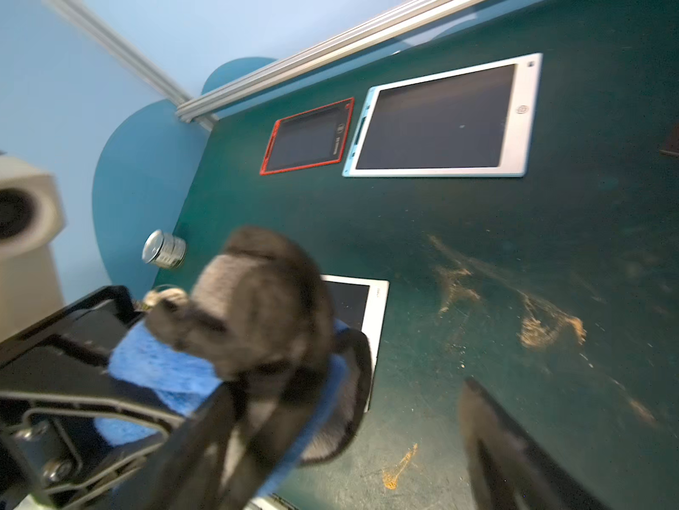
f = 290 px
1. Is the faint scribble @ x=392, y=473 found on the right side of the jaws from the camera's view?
yes
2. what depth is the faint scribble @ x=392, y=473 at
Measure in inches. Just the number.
13
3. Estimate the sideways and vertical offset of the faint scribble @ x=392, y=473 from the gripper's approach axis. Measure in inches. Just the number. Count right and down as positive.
(2, 11)
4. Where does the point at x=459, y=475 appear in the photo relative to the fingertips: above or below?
below
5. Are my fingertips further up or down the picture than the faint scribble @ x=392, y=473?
up
